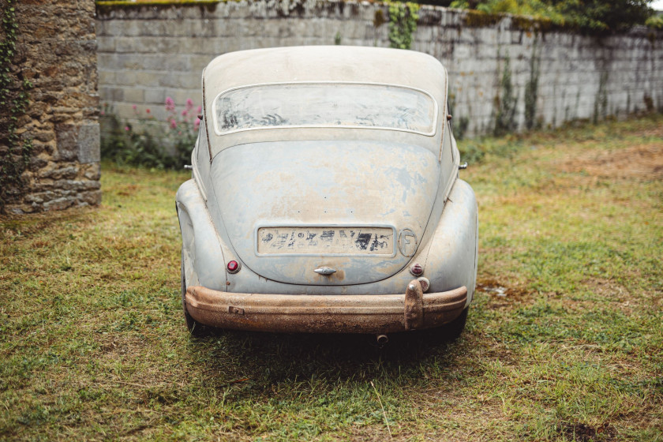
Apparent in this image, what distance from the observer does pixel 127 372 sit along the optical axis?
356 centimetres

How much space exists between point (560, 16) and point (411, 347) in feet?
39.9

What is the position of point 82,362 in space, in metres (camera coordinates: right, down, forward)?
(-1.44, 0.82, 3.63)

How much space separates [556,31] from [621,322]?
10720 millimetres

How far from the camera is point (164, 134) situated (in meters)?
10.0

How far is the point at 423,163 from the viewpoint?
3842mm

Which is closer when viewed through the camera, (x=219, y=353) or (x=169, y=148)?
(x=219, y=353)

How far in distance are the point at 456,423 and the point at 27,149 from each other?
5.15m

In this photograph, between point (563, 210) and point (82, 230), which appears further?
point (563, 210)

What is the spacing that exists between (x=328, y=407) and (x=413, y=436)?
0.47 meters

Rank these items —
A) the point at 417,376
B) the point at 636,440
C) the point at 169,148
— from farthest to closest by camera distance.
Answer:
1. the point at 169,148
2. the point at 417,376
3. the point at 636,440

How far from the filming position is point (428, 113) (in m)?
4.23

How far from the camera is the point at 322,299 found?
10.6 ft

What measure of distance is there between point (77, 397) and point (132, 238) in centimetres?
287

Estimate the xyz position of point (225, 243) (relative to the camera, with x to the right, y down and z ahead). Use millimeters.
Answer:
(-588, 125, 3480)

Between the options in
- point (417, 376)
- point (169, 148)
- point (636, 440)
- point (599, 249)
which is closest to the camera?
point (636, 440)

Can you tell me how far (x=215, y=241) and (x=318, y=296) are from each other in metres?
0.68

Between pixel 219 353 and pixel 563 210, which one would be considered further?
pixel 563 210

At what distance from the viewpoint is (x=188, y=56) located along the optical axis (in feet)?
31.5

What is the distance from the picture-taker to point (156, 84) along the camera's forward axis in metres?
10.0

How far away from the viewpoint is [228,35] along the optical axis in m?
9.27

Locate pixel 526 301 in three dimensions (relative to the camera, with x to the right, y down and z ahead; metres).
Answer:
(1.50, 0.62, 4.84)

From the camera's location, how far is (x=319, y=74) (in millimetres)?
4273
